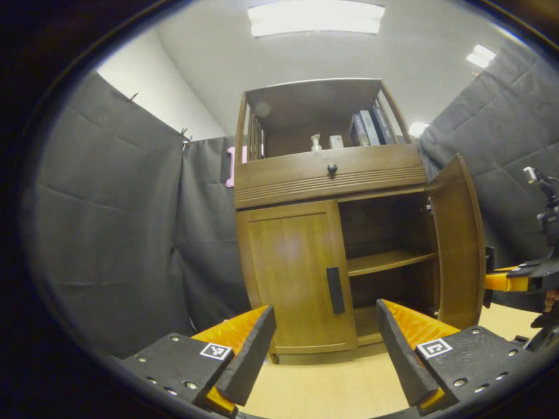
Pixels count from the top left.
Measured from the camera, the brown wooden shoe cabinet at <329, 170> is 506 mm away.
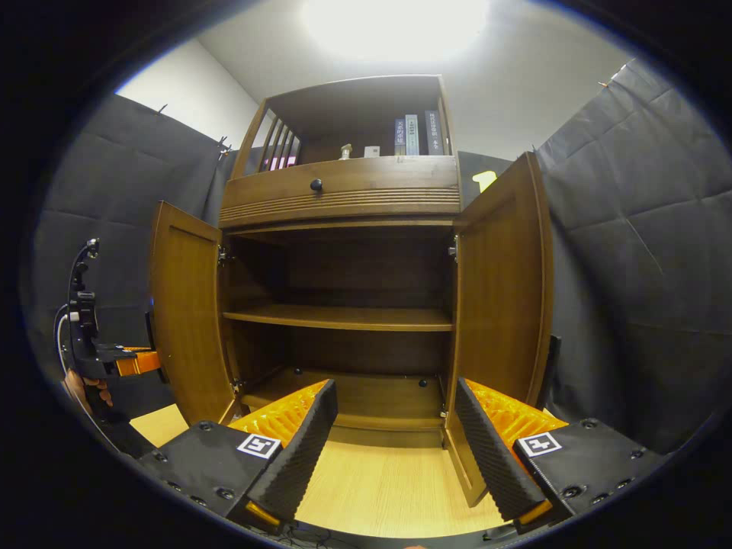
Measured from the camera, the brown wooden double-door shoe cabinet at <341, 206> is 470 mm away.
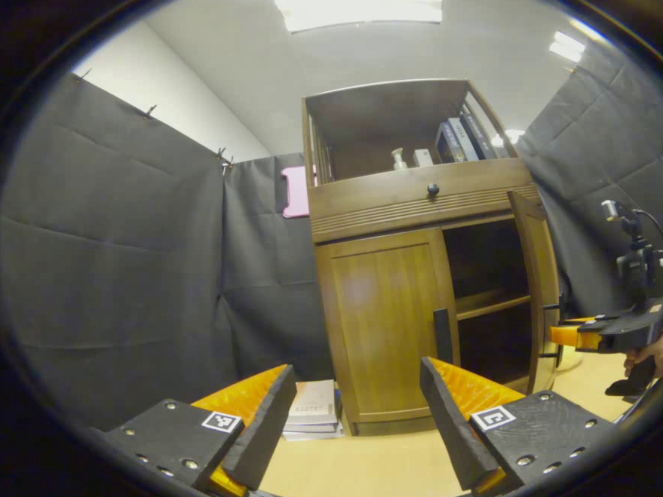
Measured from the camera, the dark upright handle at <443, 335> is 432 mm away.
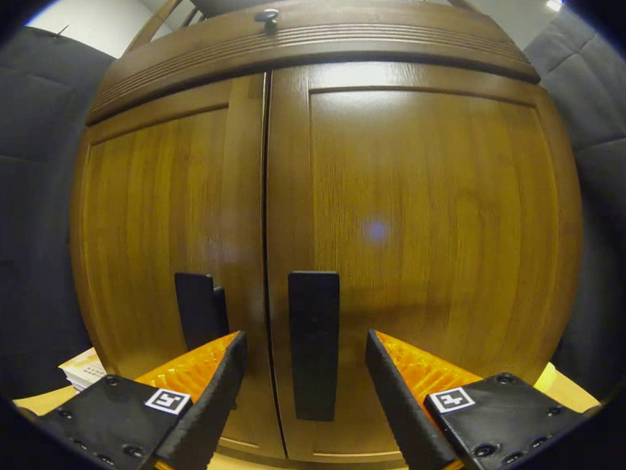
Measured from the camera, the closed shoe cabinet at <431, 214> is 161 mm away.
